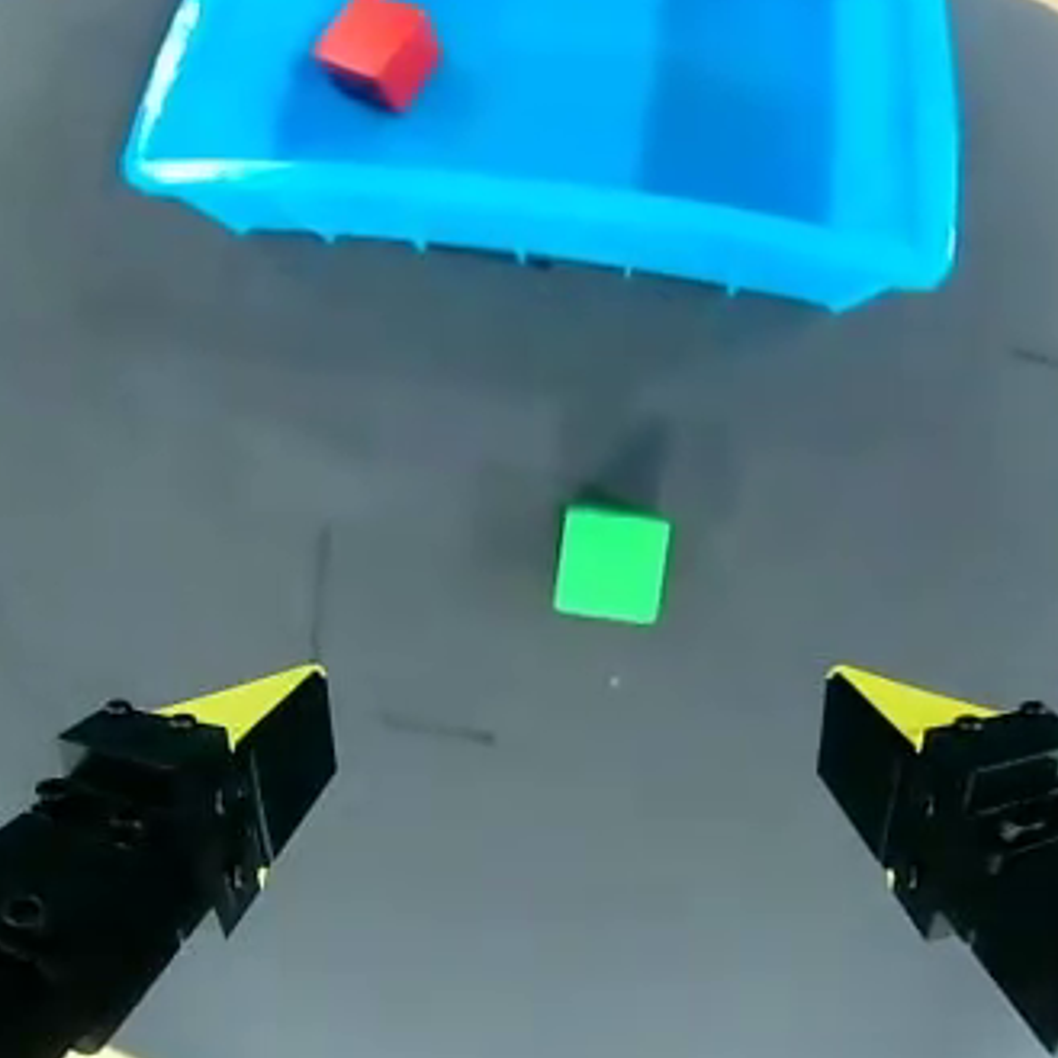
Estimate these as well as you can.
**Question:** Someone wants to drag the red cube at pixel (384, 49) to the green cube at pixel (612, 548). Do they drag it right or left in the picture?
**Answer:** right

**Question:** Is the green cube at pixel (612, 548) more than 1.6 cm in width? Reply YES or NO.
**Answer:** YES

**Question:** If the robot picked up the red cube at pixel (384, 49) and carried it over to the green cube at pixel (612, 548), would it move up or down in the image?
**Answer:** down

